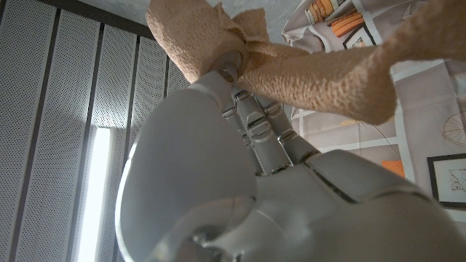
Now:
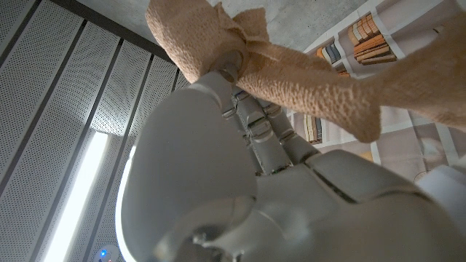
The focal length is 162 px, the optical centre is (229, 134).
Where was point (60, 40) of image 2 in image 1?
[39, 35]
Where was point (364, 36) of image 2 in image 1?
out of view
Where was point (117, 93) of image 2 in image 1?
[110, 83]
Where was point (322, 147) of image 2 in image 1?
hidden
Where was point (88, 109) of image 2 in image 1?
[85, 104]
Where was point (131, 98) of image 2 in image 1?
[126, 88]
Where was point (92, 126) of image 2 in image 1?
[92, 122]
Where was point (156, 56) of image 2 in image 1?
[142, 37]
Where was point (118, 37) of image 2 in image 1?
[97, 22]
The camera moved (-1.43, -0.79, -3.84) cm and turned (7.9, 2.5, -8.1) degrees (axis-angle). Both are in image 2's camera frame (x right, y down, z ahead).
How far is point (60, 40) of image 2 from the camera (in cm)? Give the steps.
Match in image 1: (39, 35)
Lens distortion: small, but non-square pixels can throw off triangulation
Depth: about 89.1 cm
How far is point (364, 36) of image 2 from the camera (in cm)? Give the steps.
Match in image 1: out of view, so can't triangulate
Depth: about 65.0 cm
